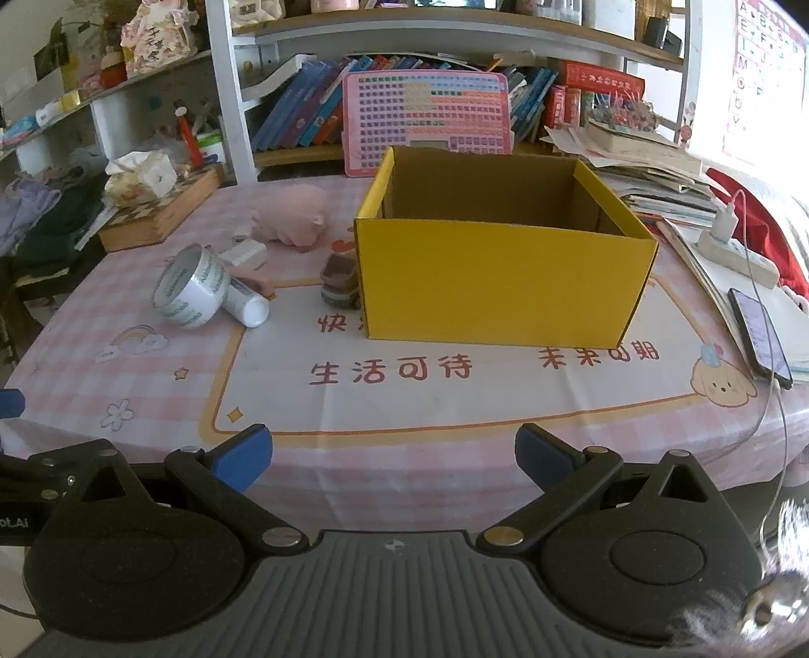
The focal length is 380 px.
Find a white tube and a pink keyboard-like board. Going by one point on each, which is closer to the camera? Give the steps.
White tube: at (245, 303), depth ≈ 33.8 cm
Pink keyboard-like board: at (424, 121), depth ≈ 62.1 cm
Comparison: 33.8 < 62.1
Closer: white tube
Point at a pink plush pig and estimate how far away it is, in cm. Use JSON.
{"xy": [293, 215], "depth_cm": 43.5}
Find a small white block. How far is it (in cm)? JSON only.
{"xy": [244, 252], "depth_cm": 42.0}
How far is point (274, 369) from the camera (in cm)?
31.6
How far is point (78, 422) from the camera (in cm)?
27.0
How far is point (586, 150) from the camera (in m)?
0.523
